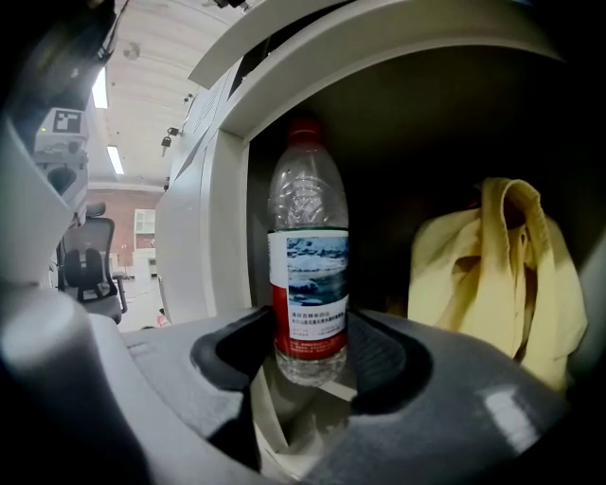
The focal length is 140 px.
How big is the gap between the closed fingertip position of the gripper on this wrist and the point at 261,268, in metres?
0.062

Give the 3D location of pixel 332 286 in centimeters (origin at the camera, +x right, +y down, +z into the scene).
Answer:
(1.7, 2.9, 8.5)

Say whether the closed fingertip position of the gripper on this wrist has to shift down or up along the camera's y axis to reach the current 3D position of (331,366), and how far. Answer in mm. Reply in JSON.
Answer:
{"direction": "down", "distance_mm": 38}

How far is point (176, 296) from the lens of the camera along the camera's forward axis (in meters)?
0.158

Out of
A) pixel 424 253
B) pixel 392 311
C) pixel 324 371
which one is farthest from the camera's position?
pixel 392 311

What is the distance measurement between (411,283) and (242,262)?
0.132 meters

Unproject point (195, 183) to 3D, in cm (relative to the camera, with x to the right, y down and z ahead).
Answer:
(-10.4, -5.3, 11.1)

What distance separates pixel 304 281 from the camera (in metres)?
0.083

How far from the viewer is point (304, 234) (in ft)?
0.273

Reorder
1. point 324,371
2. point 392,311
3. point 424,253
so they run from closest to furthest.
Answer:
point 324,371
point 424,253
point 392,311

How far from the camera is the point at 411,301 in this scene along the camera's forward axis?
0.287 ft

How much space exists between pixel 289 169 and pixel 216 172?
2.06 inches

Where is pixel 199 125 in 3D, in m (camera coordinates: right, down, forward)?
(-0.144, -0.155, 0.137)

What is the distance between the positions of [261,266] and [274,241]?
0.068 m

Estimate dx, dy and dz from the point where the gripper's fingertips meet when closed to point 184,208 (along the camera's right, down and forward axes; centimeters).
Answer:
(-12.4, -8.6, 2.0)

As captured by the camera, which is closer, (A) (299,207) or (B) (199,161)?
(A) (299,207)

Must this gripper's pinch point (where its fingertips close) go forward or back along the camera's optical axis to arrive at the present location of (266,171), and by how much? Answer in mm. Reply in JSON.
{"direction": "forward", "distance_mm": 47}

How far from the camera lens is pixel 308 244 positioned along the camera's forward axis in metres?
0.083

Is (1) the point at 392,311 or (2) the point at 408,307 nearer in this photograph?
(2) the point at 408,307

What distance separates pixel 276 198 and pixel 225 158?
5.1 centimetres

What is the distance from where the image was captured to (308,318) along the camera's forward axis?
0.081 metres

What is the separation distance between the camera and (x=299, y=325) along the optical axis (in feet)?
0.267

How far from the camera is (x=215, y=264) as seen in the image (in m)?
0.087

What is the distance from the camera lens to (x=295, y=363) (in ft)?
0.269

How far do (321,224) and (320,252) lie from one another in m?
0.017

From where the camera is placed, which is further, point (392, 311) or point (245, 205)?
point (392, 311)

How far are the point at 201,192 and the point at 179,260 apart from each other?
0.098 meters
